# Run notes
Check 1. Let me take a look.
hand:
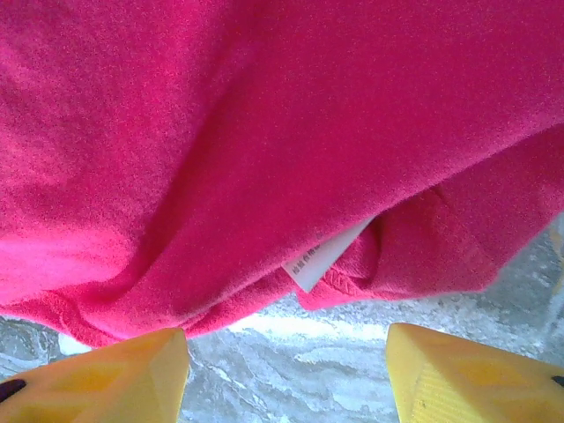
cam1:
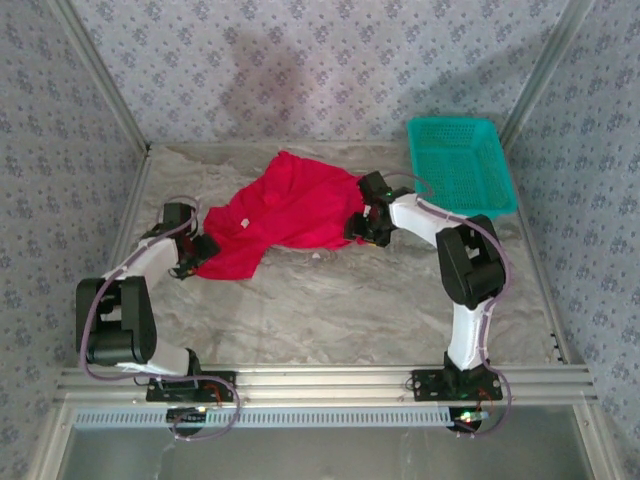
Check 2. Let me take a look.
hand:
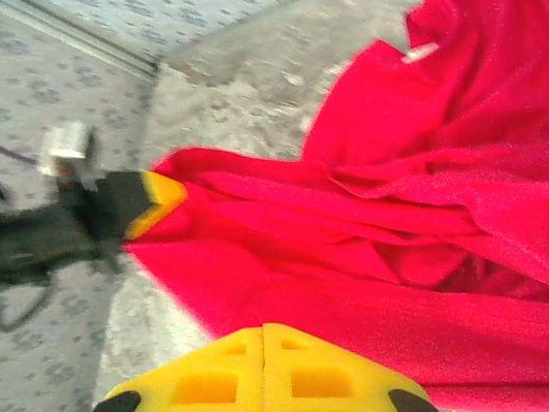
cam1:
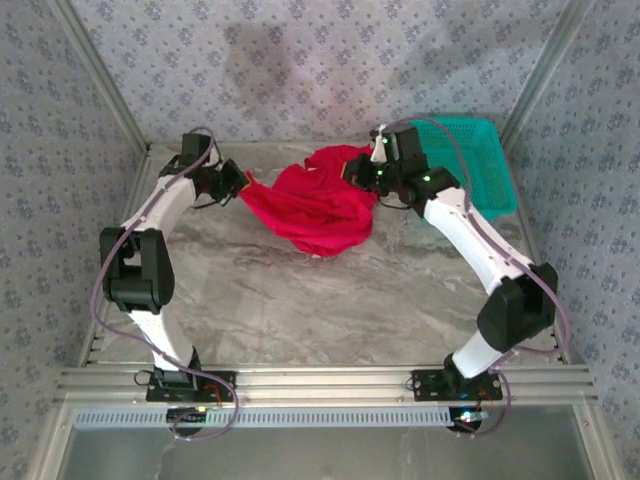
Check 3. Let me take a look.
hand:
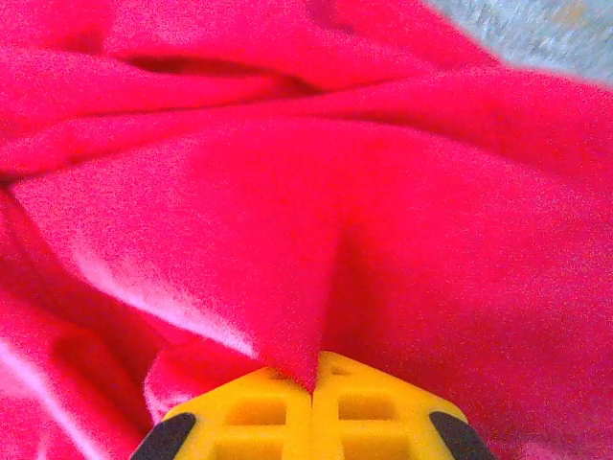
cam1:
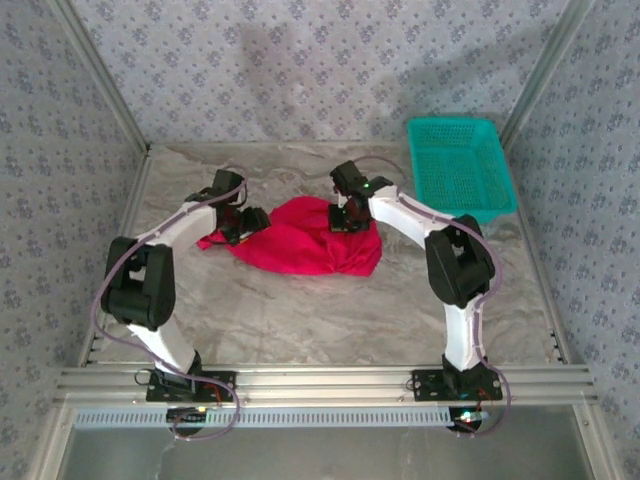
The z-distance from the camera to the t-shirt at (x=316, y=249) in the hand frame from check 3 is 10.0 cm.
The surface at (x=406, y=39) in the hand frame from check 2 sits 40.1 cm from the camera.
